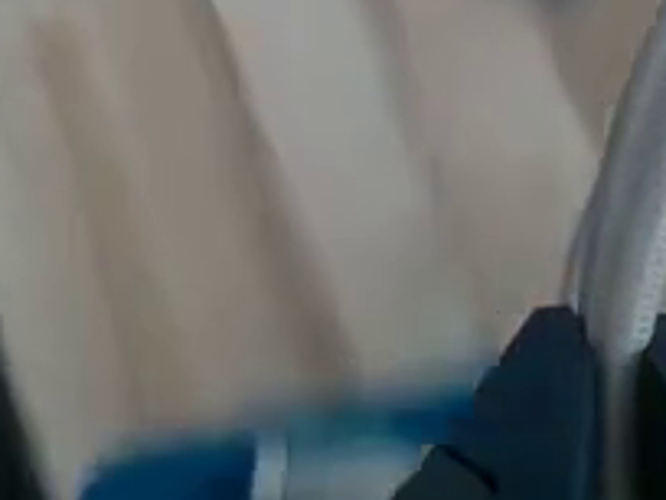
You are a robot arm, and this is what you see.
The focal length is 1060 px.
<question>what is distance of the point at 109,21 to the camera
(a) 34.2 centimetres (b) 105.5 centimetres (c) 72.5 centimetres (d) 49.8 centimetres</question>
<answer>a</answer>
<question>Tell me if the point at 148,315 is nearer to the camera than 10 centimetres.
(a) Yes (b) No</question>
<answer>b</answer>
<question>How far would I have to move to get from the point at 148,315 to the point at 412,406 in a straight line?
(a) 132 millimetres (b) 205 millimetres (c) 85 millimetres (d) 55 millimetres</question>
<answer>c</answer>
